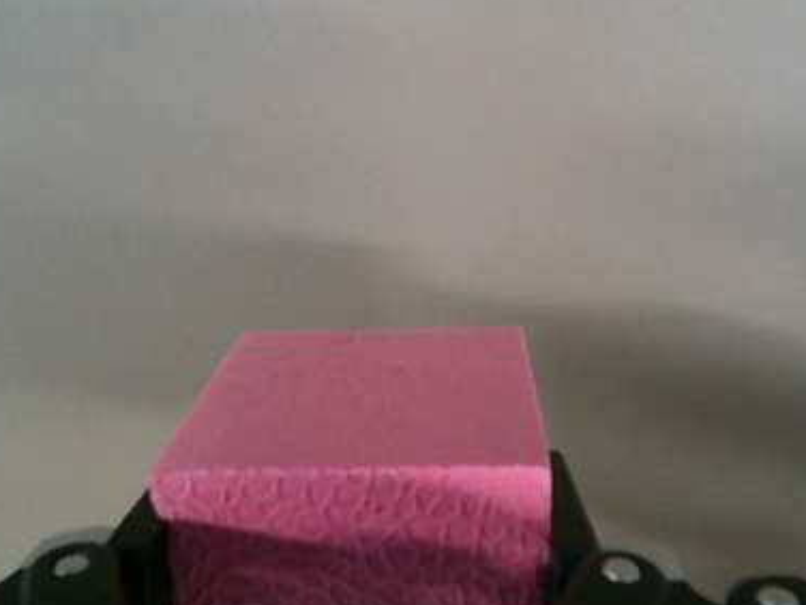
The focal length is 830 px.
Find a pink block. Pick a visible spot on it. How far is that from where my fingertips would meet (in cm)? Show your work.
Where the fingertips would meet: at (370, 512), depth ≈ 16.4 cm
Pink block: at (352, 483), depth ≈ 11.9 cm
Forward = object depth - fingertip depth = 11.9 - 16.4 = -4.5 cm
Right of the fingertips ≈ 0.0 cm
Down from the fingertips ≈ -2.1 cm
Straight-line distance = sqrt(forward^2 + right^2 + down^2) = sqrt((-4.5)^2 + 0.0^2 + (-2.1)^2) = 5.0 cm
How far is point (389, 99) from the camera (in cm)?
25.1
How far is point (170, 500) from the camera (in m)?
0.122
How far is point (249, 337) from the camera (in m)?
0.175
